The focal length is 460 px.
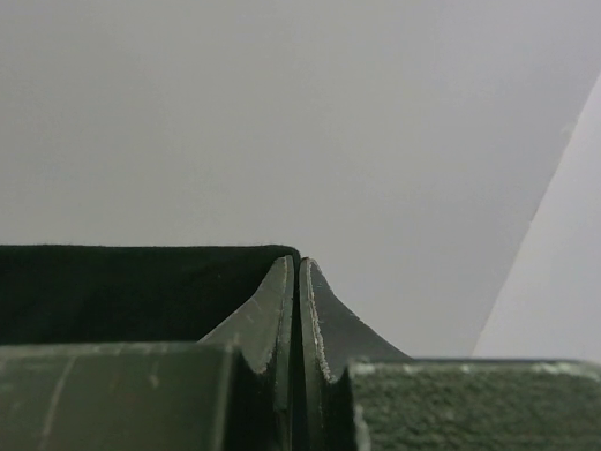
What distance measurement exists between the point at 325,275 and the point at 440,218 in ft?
0.48

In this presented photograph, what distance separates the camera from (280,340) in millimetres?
85

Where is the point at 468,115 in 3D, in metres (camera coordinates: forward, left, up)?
(0.477, -0.178, 0.116)

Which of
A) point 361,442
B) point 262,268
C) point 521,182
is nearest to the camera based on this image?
point 361,442

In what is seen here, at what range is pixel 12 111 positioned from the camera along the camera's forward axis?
443mm

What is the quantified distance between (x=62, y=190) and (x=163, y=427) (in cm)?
51.8

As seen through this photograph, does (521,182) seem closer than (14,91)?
No

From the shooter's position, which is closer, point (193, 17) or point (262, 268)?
point (262, 268)

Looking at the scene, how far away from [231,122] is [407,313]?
318 millimetres

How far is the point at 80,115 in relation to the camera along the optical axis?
447 millimetres

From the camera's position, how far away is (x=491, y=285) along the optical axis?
1.840ft

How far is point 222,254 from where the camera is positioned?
0.17 m

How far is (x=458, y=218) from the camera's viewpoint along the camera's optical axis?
1.696 ft

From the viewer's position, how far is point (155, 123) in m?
0.45

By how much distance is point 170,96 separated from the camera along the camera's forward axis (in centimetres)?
44.3

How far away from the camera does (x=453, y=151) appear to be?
0.49 metres

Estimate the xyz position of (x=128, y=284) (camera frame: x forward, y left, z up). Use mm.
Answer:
(166, 63, -21)

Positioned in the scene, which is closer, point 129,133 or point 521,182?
point 129,133

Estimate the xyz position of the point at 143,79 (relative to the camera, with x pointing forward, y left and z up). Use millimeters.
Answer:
(435, 152, 142)

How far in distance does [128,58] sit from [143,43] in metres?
0.02

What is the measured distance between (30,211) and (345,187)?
346 mm

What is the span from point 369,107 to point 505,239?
0.761 ft

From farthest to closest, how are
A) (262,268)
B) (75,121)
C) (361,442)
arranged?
(75,121)
(262,268)
(361,442)
